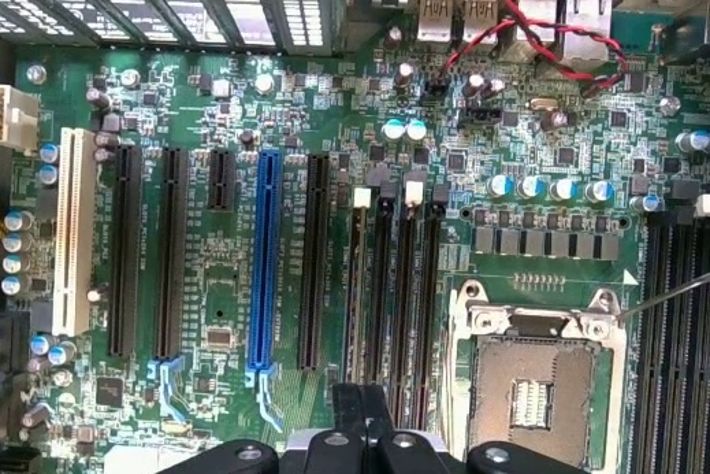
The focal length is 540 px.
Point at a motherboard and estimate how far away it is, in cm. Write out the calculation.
Position in the image: (253, 232)
Edges: (10, 262), (708, 268)
Apparent span = √((708 − 10)² + (268 − 262)²) = 698 px
Actual span ≈ 29.2 cm
Distance from the camera = focal length × actual span / apparent span = 540 × 29.2 / 698 = 22.6 cm
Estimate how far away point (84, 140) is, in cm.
22.0
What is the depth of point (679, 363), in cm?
22.1
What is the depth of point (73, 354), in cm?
23.6
